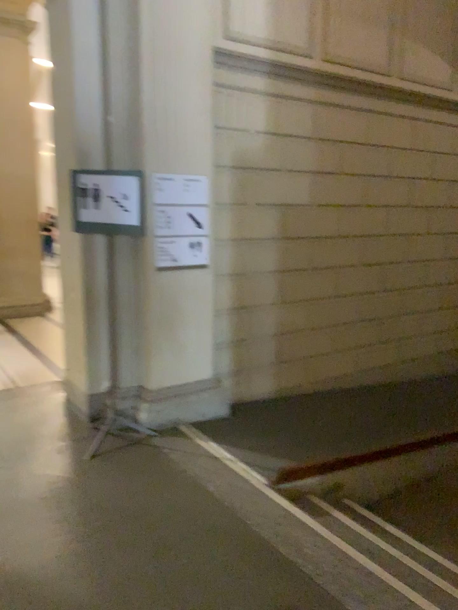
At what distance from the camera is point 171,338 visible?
3.78 metres

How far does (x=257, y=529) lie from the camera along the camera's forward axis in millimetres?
2516

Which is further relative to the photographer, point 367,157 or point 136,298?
point 367,157

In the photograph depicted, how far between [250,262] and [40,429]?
6.78 feet

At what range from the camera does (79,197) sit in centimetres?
335

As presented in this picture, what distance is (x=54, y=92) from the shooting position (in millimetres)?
3707

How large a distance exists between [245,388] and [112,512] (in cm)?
193

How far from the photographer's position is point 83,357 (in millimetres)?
3920

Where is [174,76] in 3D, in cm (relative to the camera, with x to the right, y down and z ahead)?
(-38, -155, 347)

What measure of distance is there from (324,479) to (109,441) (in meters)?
1.45

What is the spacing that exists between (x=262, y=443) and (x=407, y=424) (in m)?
1.34

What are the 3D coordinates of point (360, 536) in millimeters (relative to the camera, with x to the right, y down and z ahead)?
(693, 1242, 2713)

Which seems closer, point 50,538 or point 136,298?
point 50,538

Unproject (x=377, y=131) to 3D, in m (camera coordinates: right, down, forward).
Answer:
(1.39, -1.63, 4.83)

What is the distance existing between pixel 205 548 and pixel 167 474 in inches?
28.7

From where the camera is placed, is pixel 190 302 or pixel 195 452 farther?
pixel 190 302

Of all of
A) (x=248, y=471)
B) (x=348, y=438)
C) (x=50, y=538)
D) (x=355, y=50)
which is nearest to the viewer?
(x=50, y=538)

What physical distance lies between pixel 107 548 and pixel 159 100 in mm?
2742

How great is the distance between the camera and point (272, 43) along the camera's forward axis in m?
4.06

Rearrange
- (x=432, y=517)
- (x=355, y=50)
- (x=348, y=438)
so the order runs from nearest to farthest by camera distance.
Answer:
(x=432, y=517)
(x=348, y=438)
(x=355, y=50)

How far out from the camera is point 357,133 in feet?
15.5

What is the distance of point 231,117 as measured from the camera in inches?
156

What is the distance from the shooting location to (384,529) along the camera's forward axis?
292cm
